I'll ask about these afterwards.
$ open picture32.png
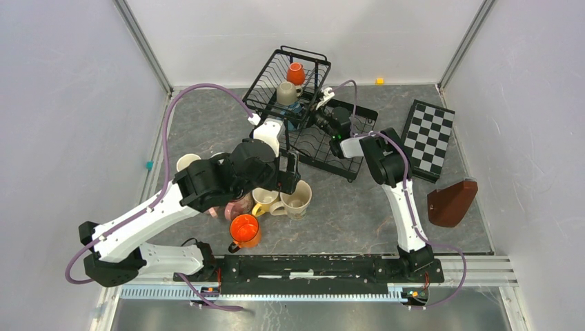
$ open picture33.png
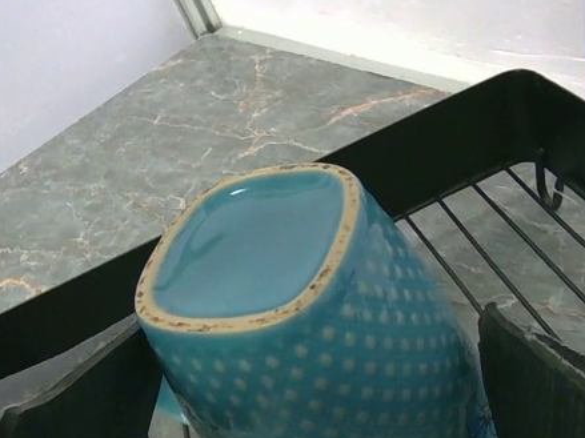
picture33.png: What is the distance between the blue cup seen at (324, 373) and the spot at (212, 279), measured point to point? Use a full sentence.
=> The spot at (212, 279) lies at a distance from the blue cup seen at (324, 373) of about 30 millimeters.
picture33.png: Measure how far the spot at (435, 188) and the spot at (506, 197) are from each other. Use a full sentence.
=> The spot at (435, 188) and the spot at (506, 197) are 35 millimeters apart.
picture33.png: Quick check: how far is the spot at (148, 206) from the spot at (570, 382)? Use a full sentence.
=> Taking depth into account, the spot at (148, 206) and the spot at (570, 382) are 357 millimeters apart.
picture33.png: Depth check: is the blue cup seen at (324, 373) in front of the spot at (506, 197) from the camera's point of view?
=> yes
